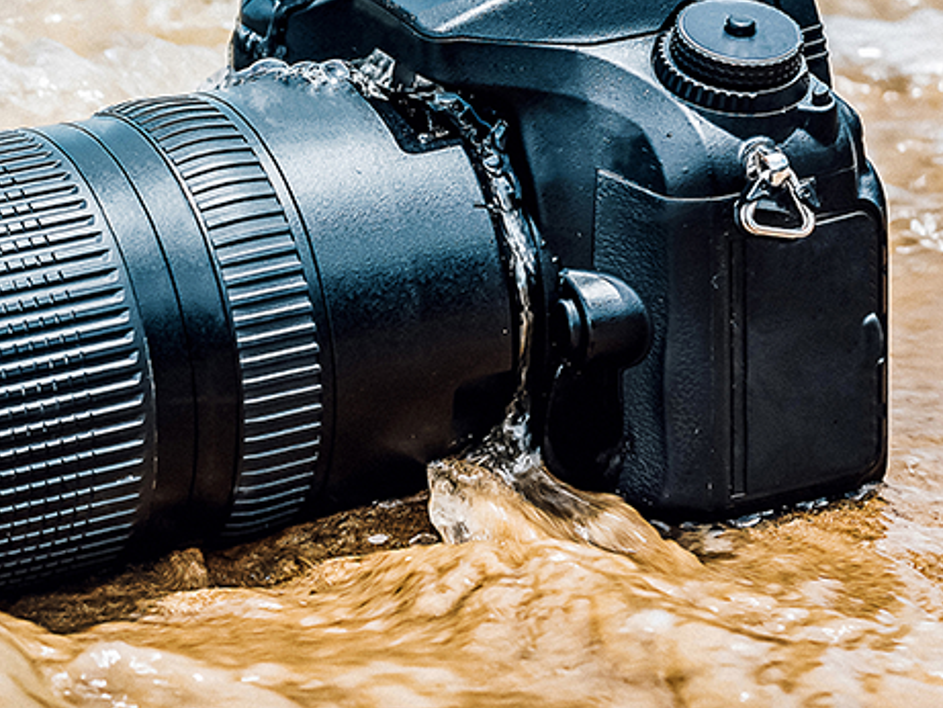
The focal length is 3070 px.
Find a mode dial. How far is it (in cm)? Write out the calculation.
Position in the image: (733, 56)
Opposite edges: (657, 46), (804, 68)
Span in pixels = sqrt((804 - 657)**2 + (68 - 46)**2) = 149 px
Actual span ~ 2.6 cm
Distance = focal length * actual span / span in pixels = 3070 * 2.6 / 149 = 53.6 cm
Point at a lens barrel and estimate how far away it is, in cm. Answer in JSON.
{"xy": [129, 326], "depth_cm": 52.3}
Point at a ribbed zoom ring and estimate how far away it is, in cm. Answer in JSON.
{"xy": [19, 352], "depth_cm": 51.6}
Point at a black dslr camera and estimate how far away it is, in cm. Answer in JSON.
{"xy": [358, 250], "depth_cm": 54.0}
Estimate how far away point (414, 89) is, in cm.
56.4
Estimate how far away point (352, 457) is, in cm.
54.7
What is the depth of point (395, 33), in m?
0.565
